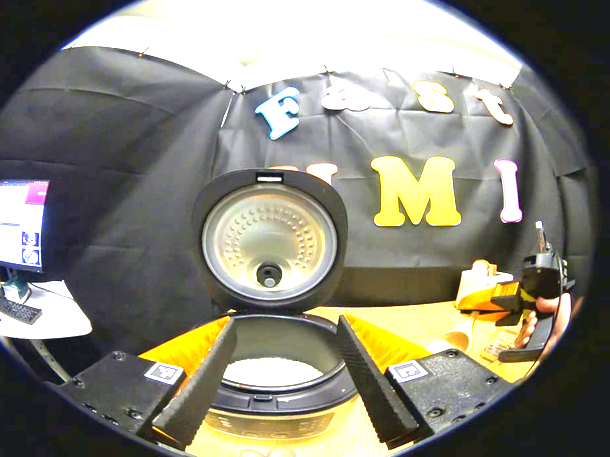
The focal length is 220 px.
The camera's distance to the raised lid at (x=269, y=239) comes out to 0.302 metres.
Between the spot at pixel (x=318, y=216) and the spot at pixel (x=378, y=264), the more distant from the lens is the spot at pixel (x=378, y=264).
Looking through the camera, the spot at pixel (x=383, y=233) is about 0.720 metres away.
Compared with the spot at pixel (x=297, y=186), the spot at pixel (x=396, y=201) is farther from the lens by 0.449 metres.
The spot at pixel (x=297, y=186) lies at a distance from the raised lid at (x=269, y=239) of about 0.098 metres.
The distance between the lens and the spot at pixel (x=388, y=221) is 0.717 metres.
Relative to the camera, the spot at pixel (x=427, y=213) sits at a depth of 0.663 metres.
